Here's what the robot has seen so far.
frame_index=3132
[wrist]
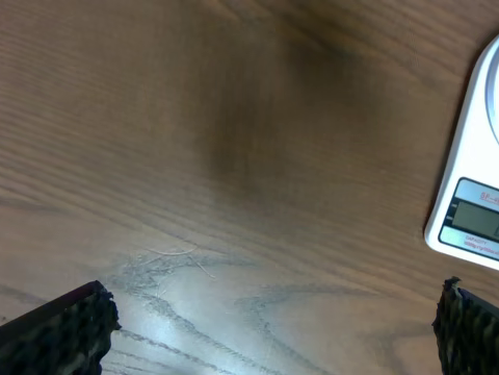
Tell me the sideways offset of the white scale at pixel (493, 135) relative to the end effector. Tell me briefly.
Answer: Probably 170 millimeters right.
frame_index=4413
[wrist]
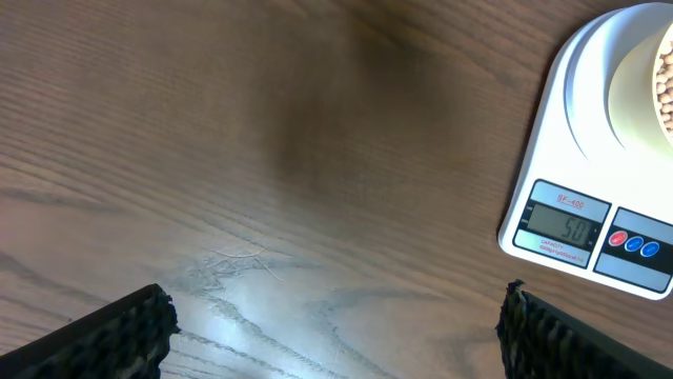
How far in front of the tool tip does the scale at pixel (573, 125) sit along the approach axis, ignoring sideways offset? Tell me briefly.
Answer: 180 millimeters from the fingertips.
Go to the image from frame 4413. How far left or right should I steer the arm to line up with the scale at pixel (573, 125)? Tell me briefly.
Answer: Just about 177 millimeters right.
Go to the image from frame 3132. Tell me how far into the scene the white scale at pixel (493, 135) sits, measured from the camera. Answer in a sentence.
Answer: Its depth is about 265 millimeters.
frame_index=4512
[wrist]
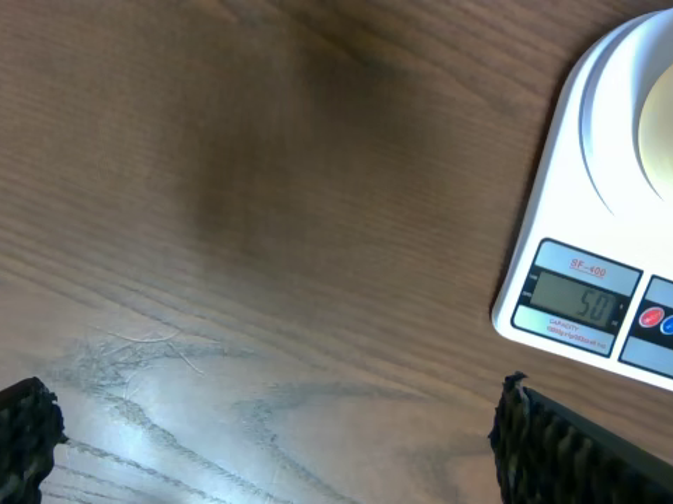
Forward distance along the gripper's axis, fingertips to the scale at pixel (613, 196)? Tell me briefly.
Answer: Around 173 millimeters forward.
